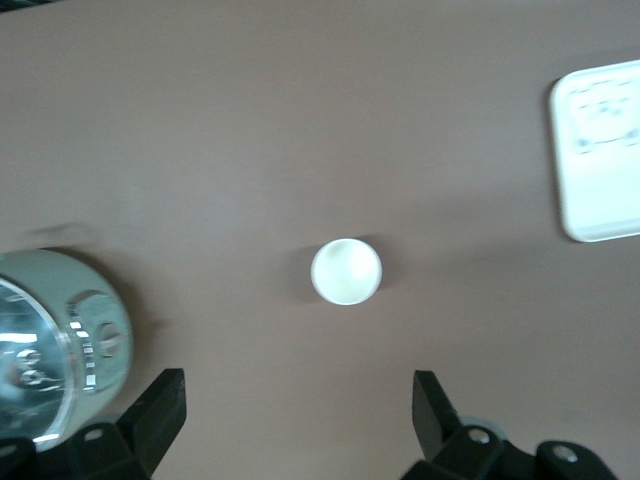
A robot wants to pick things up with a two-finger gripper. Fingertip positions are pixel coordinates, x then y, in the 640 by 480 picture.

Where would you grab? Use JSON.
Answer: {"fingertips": [[310, 272], [379, 258]]}

